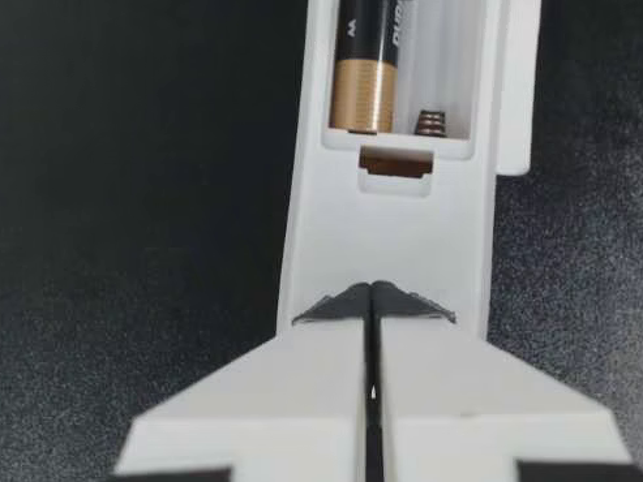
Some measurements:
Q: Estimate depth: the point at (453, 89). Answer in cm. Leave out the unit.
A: 18.1
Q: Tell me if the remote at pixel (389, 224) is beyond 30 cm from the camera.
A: No.
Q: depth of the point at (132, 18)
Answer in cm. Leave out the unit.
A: 20.3
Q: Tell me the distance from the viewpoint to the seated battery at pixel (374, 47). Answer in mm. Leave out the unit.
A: 171
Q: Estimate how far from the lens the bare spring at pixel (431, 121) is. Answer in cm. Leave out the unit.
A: 17.9
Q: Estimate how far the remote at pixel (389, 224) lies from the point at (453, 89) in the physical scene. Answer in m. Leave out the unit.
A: 0.035
